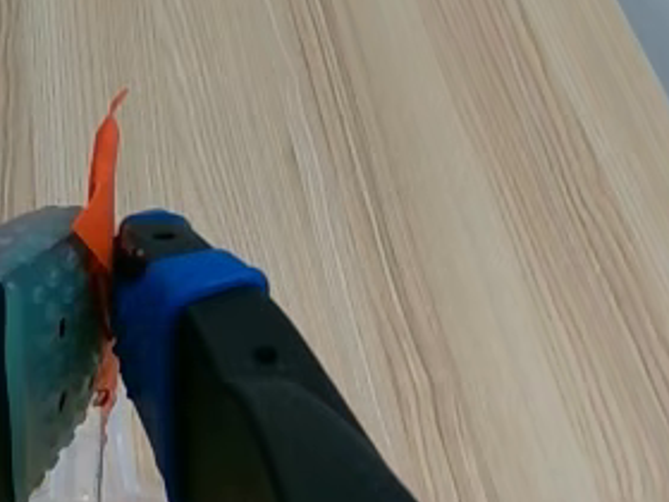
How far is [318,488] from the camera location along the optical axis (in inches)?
2.81

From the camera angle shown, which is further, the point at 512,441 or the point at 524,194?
the point at 524,194

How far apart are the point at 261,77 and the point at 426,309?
6.36 inches

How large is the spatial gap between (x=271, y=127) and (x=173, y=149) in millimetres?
58

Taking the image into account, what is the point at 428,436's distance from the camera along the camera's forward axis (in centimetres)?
44.8

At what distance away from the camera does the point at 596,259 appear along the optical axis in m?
0.531

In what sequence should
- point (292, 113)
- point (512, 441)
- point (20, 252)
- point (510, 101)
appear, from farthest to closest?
point (510, 101) > point (292, 113) > point (512, 441) > point (20, 252)

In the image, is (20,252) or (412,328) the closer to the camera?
(20,252)

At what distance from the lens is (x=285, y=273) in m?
0.469

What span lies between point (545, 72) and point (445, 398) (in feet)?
0.781

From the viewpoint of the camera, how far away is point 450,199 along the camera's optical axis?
0.523 metres

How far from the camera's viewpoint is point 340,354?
0.455 m

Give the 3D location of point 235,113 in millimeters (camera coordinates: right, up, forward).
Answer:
(-55, 76, 512)

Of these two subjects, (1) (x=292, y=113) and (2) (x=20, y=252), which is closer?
(2) (x=20, y=252)

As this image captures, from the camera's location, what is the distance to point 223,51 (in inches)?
20.98

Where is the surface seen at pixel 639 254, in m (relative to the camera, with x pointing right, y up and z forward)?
(0.165, -0.002, 0.541)

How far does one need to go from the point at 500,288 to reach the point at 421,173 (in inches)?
3.02

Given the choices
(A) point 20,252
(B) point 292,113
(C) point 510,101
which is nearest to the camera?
(A) point 20,252

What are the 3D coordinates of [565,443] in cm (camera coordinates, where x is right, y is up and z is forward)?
(10.8, -9.1, 46.7)

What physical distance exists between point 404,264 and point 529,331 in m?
0.071

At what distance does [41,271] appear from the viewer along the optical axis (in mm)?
108

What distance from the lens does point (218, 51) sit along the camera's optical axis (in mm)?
532

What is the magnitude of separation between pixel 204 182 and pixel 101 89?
0.079 m
